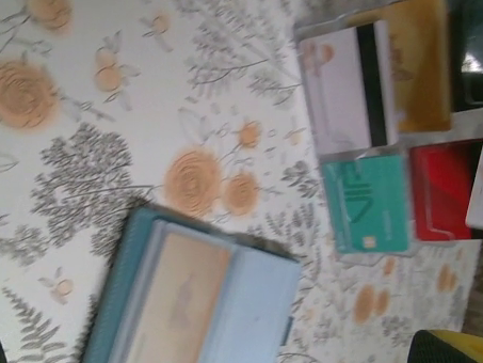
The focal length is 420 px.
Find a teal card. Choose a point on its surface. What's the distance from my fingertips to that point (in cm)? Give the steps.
Where the fingertips would meet: at (205, 351), depth: about 9.4 cm
Teal card: at (366, 188), depth: about 31.8 cm
Forward = object depth - fingertip depth = 31.8 - 9.4 = 22.4 cm
Right of the fingertips: about 12.8 cm
Down from the fingertips: about -4.3 cm
Distance = sqrt(forward^2 + right^2 + down^2) = sqrt(22.4^2 + 12.8^2 + (-4.3)^2) = 26.2 cm
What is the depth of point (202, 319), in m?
0.25
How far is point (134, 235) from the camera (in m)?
0.21
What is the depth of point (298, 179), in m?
0.31
